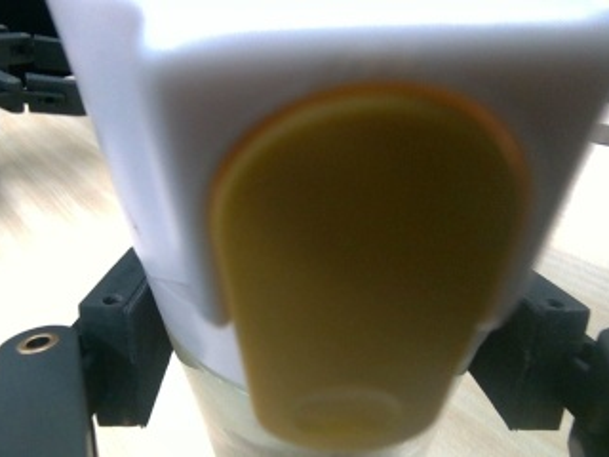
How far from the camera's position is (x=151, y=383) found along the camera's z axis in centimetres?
8.0

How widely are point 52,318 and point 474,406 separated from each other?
9.61 inches

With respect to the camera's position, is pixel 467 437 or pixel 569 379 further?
pixel 467 437

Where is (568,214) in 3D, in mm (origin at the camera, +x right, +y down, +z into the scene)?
(200, -11, 330)

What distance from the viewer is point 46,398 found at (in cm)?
5.6

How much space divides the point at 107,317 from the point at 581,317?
0.08 meters

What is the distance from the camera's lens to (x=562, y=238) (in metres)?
0.31

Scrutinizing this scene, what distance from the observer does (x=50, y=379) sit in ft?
0.19

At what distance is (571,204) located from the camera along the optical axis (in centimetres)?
34.1

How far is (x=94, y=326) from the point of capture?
7.2 cm

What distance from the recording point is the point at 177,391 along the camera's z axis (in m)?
0.20

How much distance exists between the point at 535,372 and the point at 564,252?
10.08 inches

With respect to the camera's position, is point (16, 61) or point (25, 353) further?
point (16, 61)

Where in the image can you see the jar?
(345, 238)

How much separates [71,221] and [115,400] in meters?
0.30

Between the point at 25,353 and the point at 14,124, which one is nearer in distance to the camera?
the point at 25,353

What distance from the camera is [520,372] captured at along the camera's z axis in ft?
0.26

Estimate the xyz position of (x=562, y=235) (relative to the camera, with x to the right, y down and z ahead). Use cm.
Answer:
(18.4, 0.5, 31.0)
